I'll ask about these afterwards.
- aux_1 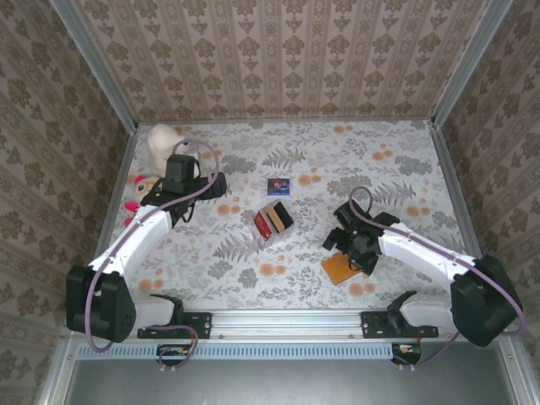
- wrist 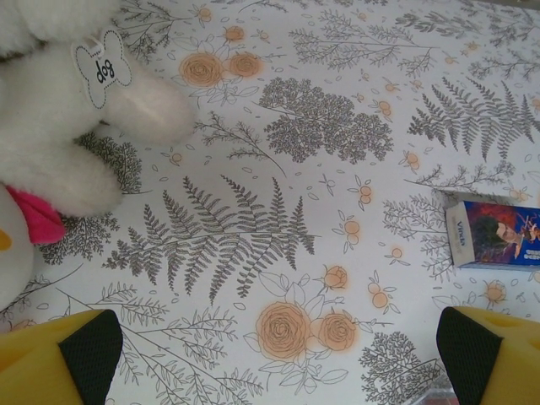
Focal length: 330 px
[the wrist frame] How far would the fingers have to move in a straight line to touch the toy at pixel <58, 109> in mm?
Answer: 170 mm
